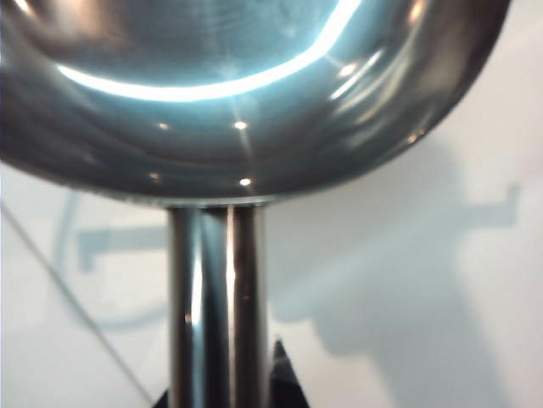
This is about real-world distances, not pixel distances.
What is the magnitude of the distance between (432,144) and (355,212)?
0.042 metres

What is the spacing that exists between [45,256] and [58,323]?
3.1 centimetres

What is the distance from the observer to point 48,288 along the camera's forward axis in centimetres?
16.3

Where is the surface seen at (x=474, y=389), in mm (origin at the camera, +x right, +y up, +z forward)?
(94, -89, 186)

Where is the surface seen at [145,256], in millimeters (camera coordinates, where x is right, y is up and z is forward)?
(-56, -22, 163)

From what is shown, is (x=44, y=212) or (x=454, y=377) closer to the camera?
(x=44, y=212)

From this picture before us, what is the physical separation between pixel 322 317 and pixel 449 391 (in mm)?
74

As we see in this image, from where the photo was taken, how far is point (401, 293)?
0.174 meters

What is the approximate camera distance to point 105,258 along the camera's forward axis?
0.162 metres

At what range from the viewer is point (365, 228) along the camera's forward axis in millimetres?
166

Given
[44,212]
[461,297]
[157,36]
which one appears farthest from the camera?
[461,297]

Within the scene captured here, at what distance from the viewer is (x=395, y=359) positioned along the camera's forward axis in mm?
180

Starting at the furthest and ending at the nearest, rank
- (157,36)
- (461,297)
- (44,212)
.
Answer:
(461,297), (44,212), (157,36)

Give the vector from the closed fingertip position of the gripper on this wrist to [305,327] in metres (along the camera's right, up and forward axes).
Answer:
(0.022, -0.018, 0.080)

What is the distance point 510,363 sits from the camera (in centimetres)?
18.4

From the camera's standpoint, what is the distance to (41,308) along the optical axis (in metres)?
0.165

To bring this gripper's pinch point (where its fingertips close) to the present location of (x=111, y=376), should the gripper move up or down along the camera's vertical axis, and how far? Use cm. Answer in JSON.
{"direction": "down", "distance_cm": 3.9}

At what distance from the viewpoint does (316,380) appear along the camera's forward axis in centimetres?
18.0

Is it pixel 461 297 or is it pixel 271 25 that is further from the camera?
pixel 461 297

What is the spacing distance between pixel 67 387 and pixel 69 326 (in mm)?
30

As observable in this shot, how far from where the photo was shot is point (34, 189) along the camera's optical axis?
0.153m

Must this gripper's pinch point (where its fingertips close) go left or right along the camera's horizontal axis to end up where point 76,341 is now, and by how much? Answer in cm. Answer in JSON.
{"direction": "left", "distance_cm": 7.9}

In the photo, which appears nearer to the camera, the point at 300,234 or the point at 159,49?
the point at 159,49

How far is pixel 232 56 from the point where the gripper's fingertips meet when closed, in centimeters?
7.8

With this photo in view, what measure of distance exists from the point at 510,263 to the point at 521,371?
57 millimetres

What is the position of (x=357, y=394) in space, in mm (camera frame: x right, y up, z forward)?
(37, -90, 183)

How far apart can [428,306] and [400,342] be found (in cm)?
2.1
